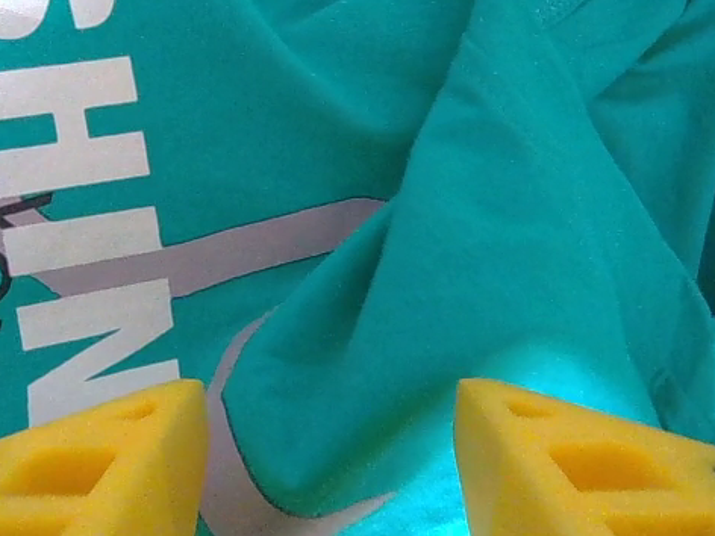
Please check if the fingers are aligned to the t-shirt at (329, 162) within 2.5 cm.
a: No b: Yes
Answer: b
How far ahead of the fingertips, along the approach axis, is the t-shirt at (329, 162)?
a: 16.0 cm b: 34.7 cm c: 3.4 cm d: 7.3 cm
Answer: d
